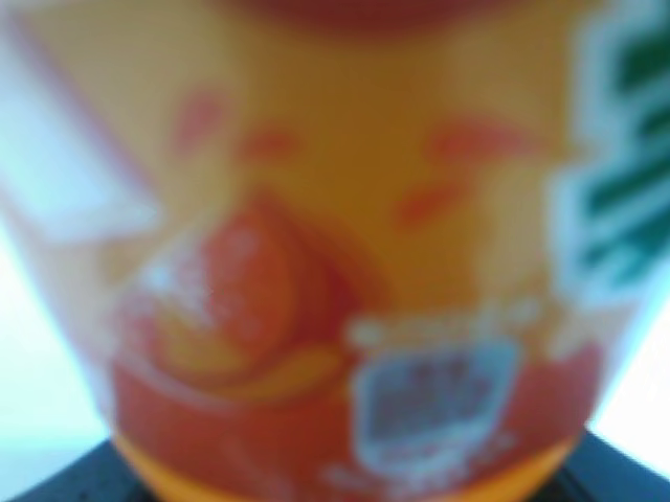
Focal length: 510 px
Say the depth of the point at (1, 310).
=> Approximately 18.1 cm.
